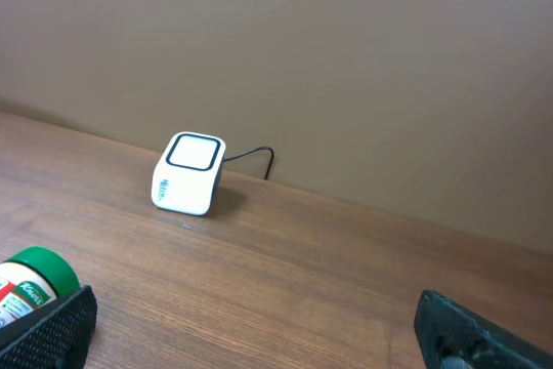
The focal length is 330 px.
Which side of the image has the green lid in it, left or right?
Left.
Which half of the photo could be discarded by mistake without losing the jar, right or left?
Right.
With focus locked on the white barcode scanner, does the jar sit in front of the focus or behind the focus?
In front of the focus.
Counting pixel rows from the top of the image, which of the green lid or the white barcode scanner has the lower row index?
The white barcode scanner.
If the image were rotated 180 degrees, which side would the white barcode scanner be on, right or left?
Right.
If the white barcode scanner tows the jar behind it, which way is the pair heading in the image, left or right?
Right.
